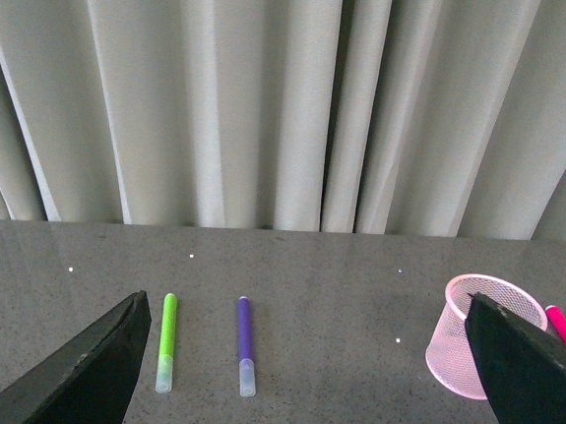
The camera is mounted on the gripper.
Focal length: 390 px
(1) If the end effector should aim straight at the purple pen, what in-plane move is needed?
Solution: 1 inch left / 10 inches down
(2) how far forward along the gripper's pointing direction is the purple pen relative to the finger tips
Solution: 9 inches
